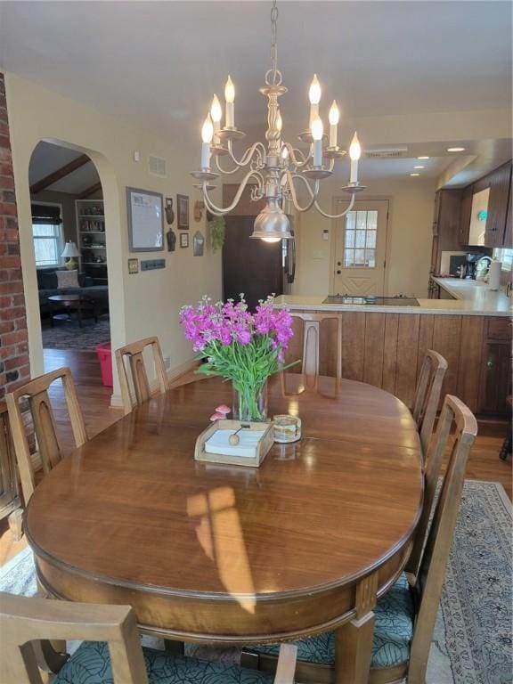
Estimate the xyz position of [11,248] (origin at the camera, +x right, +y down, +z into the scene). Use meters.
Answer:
(-1.44, -0.55, 2.87)

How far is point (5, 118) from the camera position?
2.81 meters

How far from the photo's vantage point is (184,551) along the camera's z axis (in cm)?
109

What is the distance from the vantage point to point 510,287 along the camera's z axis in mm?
4676

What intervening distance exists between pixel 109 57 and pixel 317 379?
204 cm

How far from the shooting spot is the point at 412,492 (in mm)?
1361

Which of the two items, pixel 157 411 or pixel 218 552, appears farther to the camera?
pixel 157 411

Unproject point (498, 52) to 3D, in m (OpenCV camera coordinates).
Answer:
(1.25, -1.50, 2.54)

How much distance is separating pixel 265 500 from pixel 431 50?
2.43 m

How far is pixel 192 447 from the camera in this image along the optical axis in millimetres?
1661

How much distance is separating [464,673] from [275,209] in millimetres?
1790

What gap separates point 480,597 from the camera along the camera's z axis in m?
2.00

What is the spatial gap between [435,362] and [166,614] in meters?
1.52

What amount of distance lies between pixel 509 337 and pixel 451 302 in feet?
1.99

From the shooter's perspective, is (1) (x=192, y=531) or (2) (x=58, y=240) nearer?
(1) (x=192, y=531)

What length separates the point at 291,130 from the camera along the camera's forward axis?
4.06 meters

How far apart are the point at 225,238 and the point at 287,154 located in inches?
162

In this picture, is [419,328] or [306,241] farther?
[306,241]

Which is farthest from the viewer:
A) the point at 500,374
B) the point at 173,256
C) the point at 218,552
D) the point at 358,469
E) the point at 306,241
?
the point at 306,241

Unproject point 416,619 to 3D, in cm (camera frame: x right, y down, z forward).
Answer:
(42, 72, 128)

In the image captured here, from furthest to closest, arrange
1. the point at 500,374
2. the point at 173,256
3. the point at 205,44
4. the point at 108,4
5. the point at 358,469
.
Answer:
1. the point at 173,256
2. the point at 500,374
3. the point at 205,44
4. the point at 108,4
5. the point at 358,469

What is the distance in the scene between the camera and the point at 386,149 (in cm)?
408

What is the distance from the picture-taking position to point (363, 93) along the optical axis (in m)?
3.22
